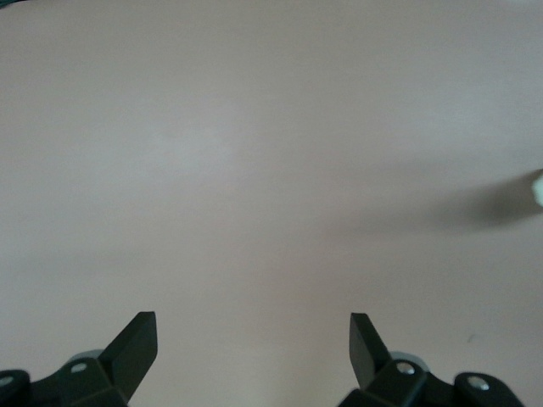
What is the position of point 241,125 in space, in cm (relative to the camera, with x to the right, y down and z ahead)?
(-5.8, -14.4, 58.1)

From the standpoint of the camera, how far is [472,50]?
534 mm

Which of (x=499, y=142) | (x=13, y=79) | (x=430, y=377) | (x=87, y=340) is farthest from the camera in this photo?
(x=87, y=340)

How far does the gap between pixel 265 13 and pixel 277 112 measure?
6.42 inches

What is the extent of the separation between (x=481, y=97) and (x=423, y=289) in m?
0.346

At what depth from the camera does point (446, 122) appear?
1.816 feet

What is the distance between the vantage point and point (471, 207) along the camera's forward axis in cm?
57.1

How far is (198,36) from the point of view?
56.4 cm

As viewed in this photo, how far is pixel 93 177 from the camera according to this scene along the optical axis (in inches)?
24.27

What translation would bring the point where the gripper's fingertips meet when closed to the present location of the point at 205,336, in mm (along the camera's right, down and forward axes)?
(-125, 193, 484)

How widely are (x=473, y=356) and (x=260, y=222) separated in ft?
1.551

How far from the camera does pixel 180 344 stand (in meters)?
0.656

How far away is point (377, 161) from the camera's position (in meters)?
0.572

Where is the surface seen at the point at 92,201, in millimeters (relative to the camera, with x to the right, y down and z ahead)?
(-348, -11, 624)

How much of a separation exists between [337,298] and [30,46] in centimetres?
72.3

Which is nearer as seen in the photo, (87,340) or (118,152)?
(118,152)

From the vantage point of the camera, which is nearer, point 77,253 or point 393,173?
point 393,173

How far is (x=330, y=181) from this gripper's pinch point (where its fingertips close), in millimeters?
447

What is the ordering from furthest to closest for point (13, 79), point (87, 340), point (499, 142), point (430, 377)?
point (87, 340) → point (13, 79) → point (499, 142) → point (430, 377)

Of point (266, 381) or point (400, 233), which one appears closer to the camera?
point (400, 233)

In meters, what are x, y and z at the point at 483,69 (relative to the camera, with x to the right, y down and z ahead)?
(0.344, -0.228, 0.537)

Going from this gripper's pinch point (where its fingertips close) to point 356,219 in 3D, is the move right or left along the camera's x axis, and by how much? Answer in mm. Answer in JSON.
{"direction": "right", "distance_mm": 158}

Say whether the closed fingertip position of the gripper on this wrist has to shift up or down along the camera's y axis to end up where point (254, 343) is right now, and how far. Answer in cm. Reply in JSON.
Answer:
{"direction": "down", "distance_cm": 20.6}

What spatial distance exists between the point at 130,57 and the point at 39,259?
1.427 ft

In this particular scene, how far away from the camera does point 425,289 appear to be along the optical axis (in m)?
0.600

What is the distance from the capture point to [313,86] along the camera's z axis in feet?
1.842

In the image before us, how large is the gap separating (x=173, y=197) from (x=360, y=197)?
341 millimetres
